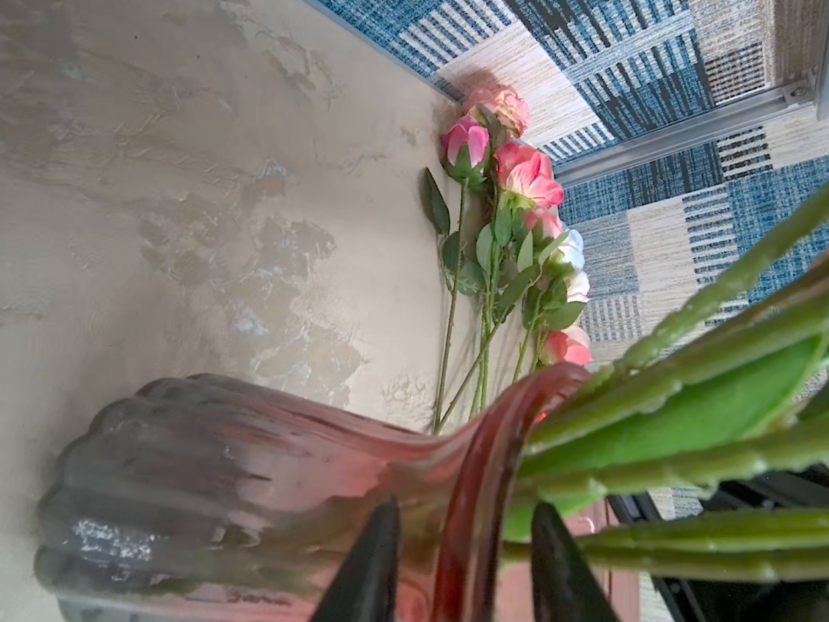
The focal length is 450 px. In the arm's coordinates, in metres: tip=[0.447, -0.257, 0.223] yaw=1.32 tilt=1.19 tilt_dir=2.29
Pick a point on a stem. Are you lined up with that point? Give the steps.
Stem: at (463, 183)
Where the gripper would land, going straight down: (464, 533)
Offset right in the image ≈ 0.239 m
Offset up in the image ≈ 0.283 m
Image right, in the arm's axes = (cos(yaw), sin(yaw)) = (cos(1.32), sin(1.32)) = (0.248, 0.969)
Image up, in the arm's axes = (-sin(yaw), cos(yaw)) = (-0.969, 0.248)
Move = offset right * image right + offset up * image up = 0.239 * (0.248, 0.969) + 0.283 * (-0.969, 0.248) = (-0.215, 0.302) m
Target = tip + move = (0.447, -0.257) + (-0.215, 0.302) = (0.232, 0.045) m
Length of the move = sqrt((-0.215)^2 + 0.302^2) = 0.371 m
Lined up (within 0.02 m)? 0.371 >= 0.02, so no
